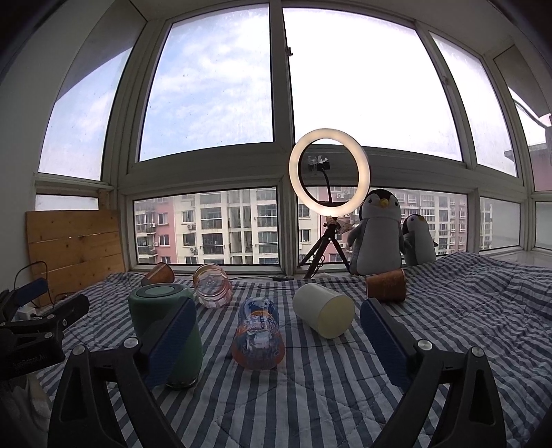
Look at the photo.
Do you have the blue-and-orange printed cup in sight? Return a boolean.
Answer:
True
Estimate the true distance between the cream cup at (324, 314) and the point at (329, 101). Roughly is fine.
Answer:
78 cm
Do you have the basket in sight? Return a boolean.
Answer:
False
